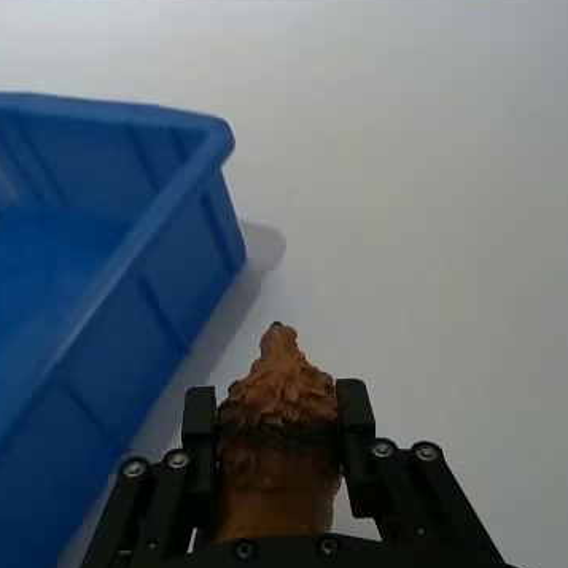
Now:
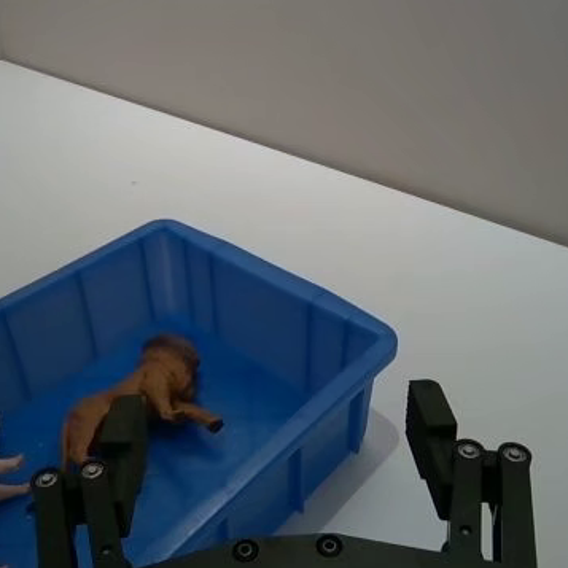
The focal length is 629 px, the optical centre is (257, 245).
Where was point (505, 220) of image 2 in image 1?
out of view
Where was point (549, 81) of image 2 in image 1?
out of view
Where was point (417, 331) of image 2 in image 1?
[286, 128]
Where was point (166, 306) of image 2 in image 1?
[3, 193]
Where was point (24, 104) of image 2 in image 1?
out of view
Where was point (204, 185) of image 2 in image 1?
[31, 57]
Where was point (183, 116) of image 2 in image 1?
out of view
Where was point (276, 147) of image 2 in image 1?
out of view
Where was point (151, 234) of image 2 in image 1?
out of view
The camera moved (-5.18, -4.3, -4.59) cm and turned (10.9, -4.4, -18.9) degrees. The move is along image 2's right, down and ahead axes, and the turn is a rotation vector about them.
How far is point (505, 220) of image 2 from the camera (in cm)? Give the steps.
Same point in image 1: out of view, so can't triangulate
Depth ≈ 53.8 cm
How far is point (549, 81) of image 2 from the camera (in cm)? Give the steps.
Same point in image 1: out of view, so can't triangulate
Depth ≈ 46.4 cm
